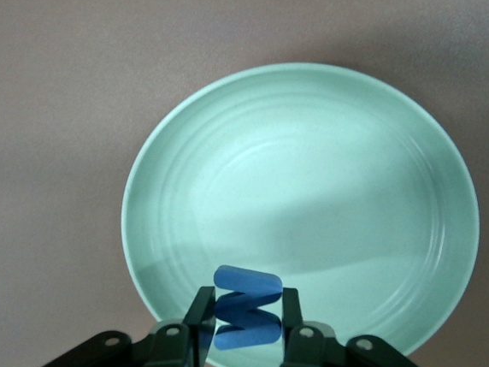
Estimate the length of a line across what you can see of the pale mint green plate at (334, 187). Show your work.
Real size ~ 19.0 cm
Edges: (129, 177), (479, 225)
Size in pixels = sqrt((479 - 129)**2 + (225 - 177)**2) = 353 px
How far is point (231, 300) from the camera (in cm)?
14.5
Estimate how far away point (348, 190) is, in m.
0.199
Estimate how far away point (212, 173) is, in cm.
20.1
